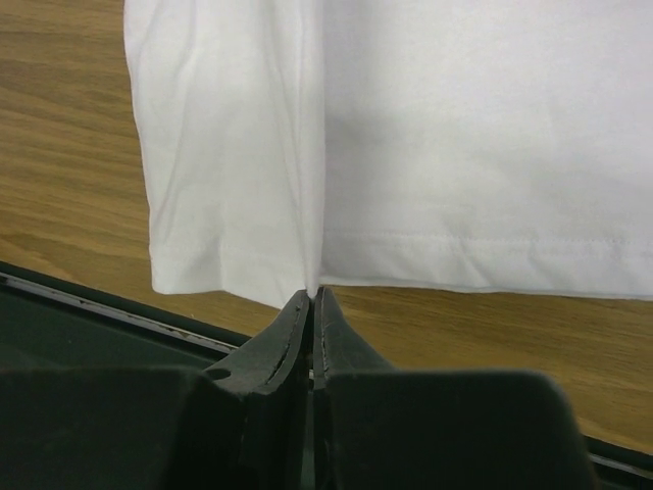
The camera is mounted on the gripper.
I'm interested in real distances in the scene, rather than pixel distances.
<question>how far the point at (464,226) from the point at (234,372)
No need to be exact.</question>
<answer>5 in</answer>
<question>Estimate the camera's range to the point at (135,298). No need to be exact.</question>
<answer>9 in</answer>
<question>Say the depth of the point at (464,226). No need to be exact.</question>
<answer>7 in</answer>
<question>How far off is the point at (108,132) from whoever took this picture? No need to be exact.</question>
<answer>8 in</answer>
